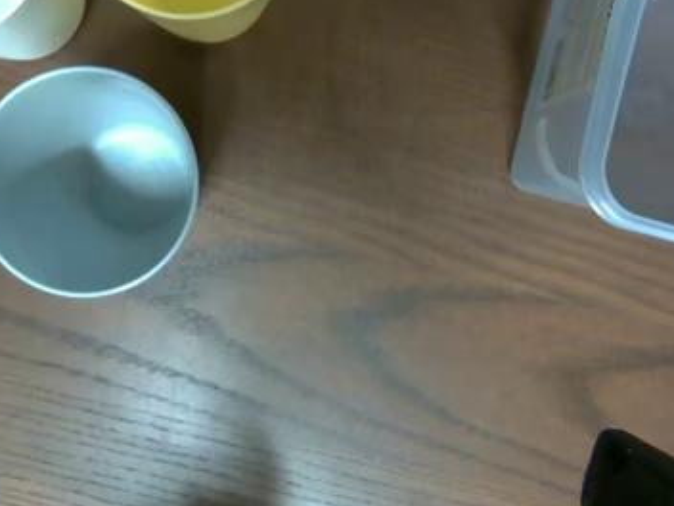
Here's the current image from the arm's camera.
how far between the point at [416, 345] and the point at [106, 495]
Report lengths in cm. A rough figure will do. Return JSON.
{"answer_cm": 17}
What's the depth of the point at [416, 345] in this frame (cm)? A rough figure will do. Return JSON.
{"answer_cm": 30}
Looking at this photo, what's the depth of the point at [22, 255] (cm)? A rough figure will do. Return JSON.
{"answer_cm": 21}
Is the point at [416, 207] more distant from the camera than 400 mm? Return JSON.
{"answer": false}
